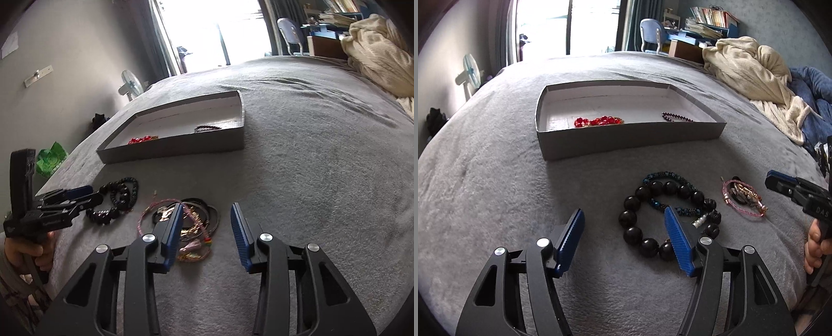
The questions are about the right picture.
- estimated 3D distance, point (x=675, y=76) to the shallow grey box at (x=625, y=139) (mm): 565
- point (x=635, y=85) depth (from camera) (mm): 319
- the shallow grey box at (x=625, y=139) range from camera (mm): 177
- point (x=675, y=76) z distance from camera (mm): 558
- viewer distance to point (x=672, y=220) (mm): 97
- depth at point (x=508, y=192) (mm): 124
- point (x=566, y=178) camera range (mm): 148
